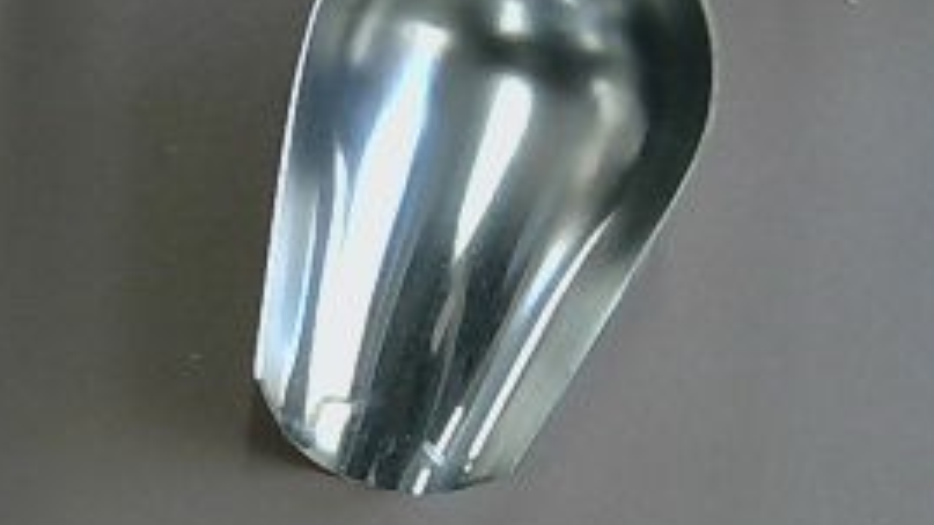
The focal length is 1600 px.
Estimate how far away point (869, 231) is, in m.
0.419
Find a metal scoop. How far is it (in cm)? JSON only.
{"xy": [480, 175], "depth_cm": 39.0}
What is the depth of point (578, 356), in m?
0.387
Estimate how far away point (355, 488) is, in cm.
40.4
